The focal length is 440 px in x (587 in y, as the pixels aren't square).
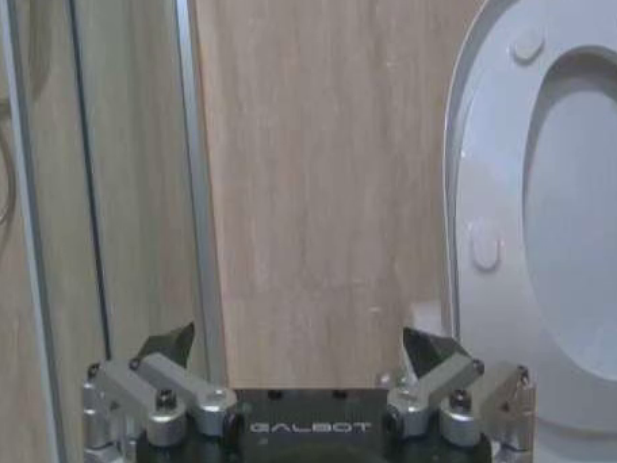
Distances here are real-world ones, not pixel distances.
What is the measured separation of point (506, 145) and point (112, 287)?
1.736 ft

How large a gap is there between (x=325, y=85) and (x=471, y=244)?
0.43 meters

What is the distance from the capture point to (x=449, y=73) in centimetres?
85.7

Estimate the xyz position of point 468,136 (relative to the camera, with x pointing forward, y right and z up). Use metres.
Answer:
(0.576, 0.206, 0.094)

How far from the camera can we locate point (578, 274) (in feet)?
1.96

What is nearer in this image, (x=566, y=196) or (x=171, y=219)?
(x=566, y=196)

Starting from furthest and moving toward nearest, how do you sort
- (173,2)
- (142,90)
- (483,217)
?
(173,2) → (142,90) → (483,217)

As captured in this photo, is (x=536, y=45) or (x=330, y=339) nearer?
(x=536, y=45)

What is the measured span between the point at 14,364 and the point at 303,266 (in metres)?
0.67

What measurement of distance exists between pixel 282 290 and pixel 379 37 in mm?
433

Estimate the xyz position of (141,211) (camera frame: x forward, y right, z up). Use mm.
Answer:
(682, -268, 24)

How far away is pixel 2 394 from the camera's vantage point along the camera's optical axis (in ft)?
3.13

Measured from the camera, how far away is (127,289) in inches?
24.34

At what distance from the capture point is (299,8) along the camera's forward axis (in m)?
0.86

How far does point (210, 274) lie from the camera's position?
2.921 ft

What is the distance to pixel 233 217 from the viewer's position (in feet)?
3.03

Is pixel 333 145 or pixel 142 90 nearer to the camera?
pixel 142 90

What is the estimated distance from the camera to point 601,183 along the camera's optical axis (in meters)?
0.59

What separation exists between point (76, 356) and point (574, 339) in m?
0.63

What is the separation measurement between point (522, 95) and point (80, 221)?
575 millimetres

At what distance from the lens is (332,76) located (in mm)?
878

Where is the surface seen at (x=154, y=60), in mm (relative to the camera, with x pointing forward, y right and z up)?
(740, -271, 225)

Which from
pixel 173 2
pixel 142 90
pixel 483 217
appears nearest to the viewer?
pixel 483 217
